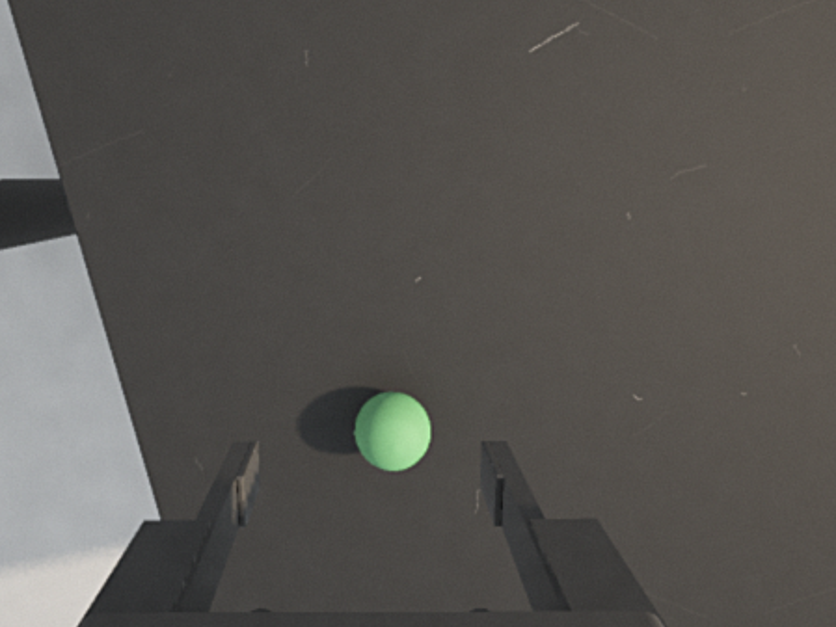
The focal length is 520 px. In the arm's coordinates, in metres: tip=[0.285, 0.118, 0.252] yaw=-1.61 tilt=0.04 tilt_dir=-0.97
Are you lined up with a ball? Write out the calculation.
Ball: at (391, 430)
Going straight down, the gripper lands at: (361, 321)
Gap right in the image ≈ 0.015 m
Gap up in the image ≈ -0.048 m
Image right, in the arm's axes = (cos(yaw), sin(yaw)) = (cos(-1.61), sin(-1.61)) = (-0.039, -0.999)
Image up, in the arm's axes = (-sin(yaw), cos(yaw)) = (0.999, -0.039)
Move = gap right × image right + gap up × image up = 0.015 × (-0.039, -0.999) + (-0.048) × (0.999, -0.039) = (-0.049, -0.013) m
Target = tip + move = (0.285, 0.118) + (-0.049, -0.013) = (0.236, 0.105) m
Distance to move = √((-0.049)² + (-0.013)²) = 0.051 m
Lined up (within 0.02 m)? 0.051 ≥ 0.02, so no
